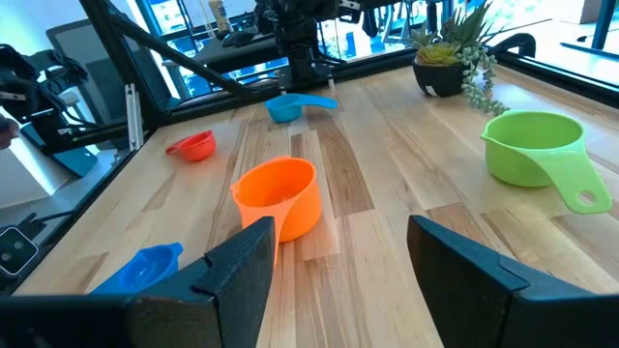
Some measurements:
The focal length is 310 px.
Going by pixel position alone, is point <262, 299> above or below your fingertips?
Below

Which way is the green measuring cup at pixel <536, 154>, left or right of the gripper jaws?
Right

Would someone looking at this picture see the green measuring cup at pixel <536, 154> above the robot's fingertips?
Yes

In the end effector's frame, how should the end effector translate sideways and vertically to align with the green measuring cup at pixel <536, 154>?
Right by 178 millimetres, down by 21 millimetres

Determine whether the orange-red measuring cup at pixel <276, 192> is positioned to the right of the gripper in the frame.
No

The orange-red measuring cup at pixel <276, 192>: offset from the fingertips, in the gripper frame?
Left by 54 millimetres, down by 84 millimetres, forward by 219 millimetres

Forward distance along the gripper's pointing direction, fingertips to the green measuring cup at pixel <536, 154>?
159 millimetres

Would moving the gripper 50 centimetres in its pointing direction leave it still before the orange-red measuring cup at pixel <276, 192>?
No

